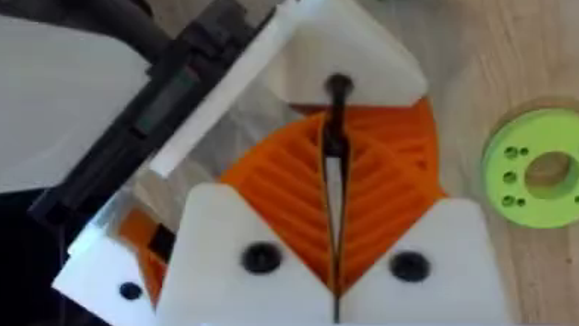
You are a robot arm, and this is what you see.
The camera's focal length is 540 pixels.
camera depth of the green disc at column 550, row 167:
381 millimetres
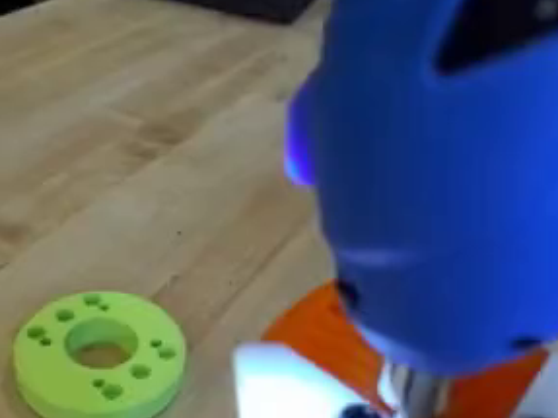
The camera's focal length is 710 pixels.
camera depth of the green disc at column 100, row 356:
371 millimetres
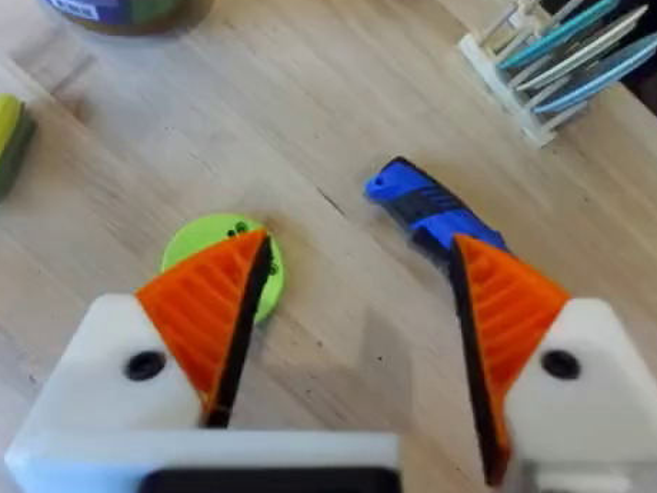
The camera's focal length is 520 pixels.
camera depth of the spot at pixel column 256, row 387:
387 millimetres
